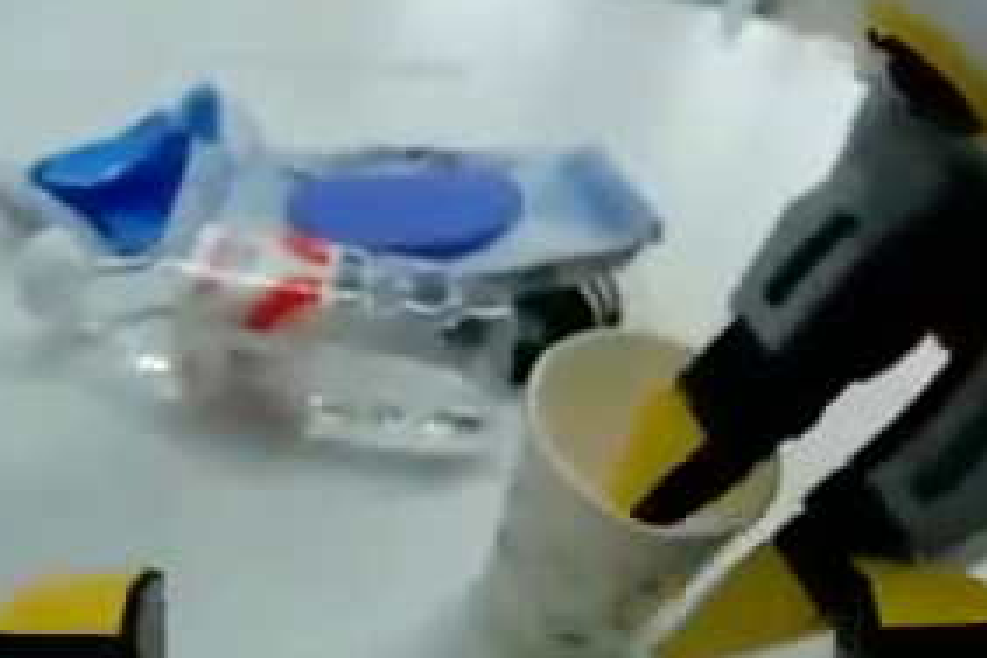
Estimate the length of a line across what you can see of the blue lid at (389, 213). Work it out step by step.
Real span ≈ 10.6 cm
Edge pixels: (288, 213), (519, 213)
Span in the image = 519 - 288 = 231 px
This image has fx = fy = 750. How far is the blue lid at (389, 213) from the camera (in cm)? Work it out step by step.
Depth = focal length × real span / span in the image = 750 × 10.6 / 231 = 34.4 cm
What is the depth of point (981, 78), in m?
0.074
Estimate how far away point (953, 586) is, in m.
0.089
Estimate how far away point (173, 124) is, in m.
0.353
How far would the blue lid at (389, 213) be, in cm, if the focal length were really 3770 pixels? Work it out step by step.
Depth = focal length × real span / span in the image = 3770 × 10.6 / 231 = 173.0 cm
